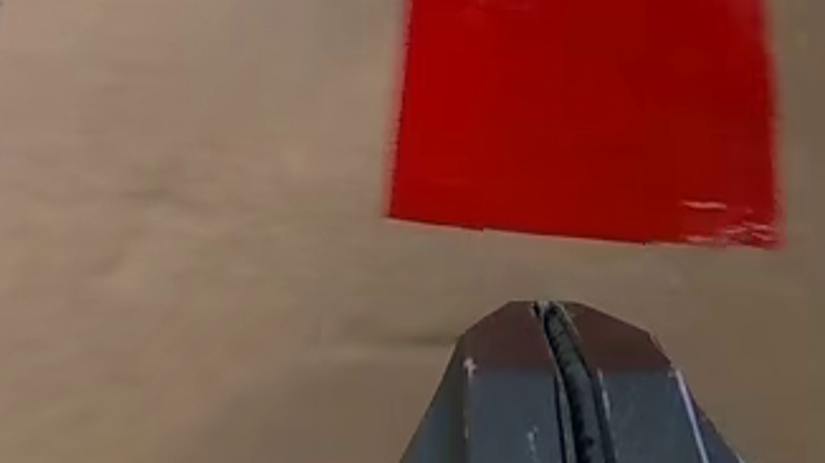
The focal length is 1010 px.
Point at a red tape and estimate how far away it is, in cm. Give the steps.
Position in the image: (588, 54)
Opposite edges: (409, 35), (770, 69)
Size in pixels = √((770 - 409)² + (69 - 35)²) = 363 px
Actual size ≈ 4.1 cm
Depth = focal length · actual size / size in pixels = 1010 · 4.1 / 363 = 11.4 cm
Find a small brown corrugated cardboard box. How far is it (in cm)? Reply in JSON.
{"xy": [148, 342], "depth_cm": 9.8}
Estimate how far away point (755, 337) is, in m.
0.104
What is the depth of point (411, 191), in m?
0.106
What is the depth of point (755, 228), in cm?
10.8
